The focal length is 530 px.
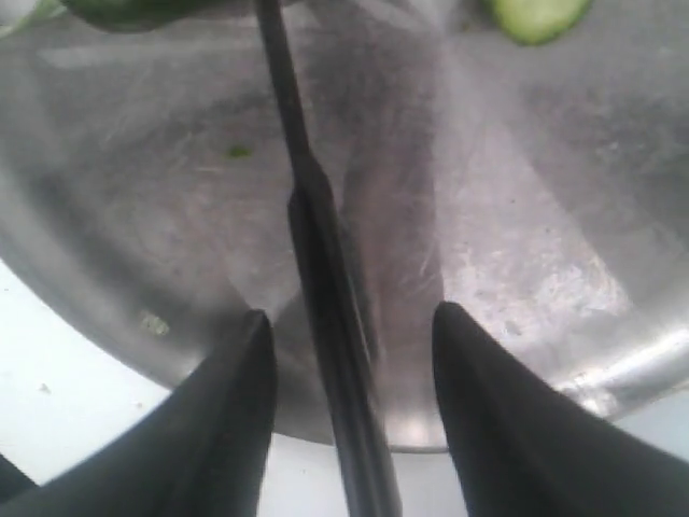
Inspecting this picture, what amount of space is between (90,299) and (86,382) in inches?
1.30

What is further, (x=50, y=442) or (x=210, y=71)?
(x=50, y=442)

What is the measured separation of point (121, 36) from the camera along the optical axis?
129 millimetres

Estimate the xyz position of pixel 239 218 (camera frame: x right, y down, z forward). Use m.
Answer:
(-0.029, -0.005, 0.148)

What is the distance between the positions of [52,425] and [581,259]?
17.8 cm

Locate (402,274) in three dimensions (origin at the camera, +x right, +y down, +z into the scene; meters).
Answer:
(0.017, 0.011, 0.154)

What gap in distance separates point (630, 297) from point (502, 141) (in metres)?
0.06

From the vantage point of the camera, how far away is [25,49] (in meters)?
0.13

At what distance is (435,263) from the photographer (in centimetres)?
15.3

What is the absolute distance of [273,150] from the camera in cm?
14.0

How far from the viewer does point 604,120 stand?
0.14 metres

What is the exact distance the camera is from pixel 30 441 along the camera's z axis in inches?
7.22

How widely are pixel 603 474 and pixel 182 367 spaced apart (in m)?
0.13

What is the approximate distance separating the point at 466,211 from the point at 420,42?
0.152 feet

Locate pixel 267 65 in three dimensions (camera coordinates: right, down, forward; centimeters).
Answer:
(-1.9, -4.2, 13.1)

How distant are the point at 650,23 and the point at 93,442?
0.21m

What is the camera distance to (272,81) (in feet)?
0.43

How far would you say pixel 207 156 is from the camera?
0.462 feet

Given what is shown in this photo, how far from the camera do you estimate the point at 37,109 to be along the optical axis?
136 mm

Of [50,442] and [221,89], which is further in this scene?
[50,442]
